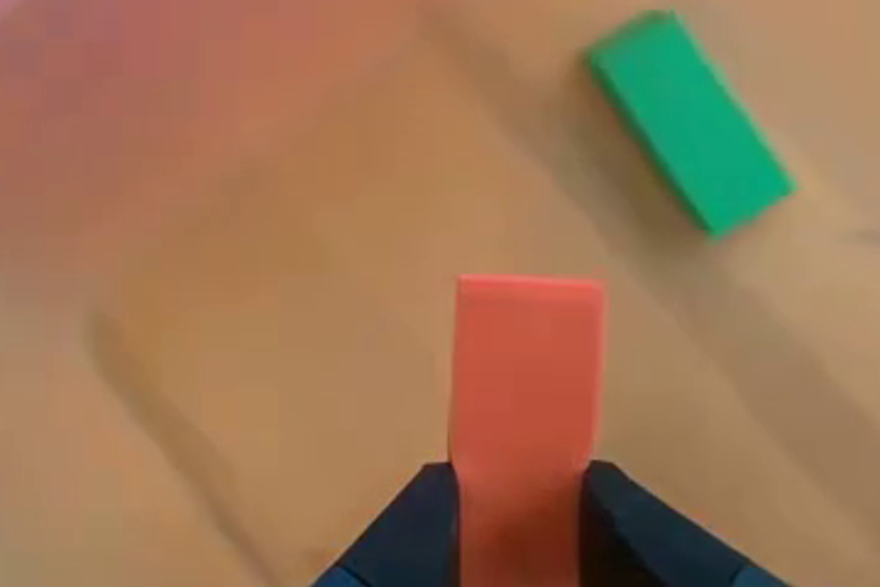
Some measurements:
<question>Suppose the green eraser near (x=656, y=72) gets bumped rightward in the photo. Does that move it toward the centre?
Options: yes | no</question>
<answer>no</answer>
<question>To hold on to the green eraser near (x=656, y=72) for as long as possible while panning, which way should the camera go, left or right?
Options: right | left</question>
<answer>right</answer>
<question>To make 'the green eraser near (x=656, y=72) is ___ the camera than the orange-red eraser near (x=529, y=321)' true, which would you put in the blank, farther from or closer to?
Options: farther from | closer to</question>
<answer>farther from</answer>
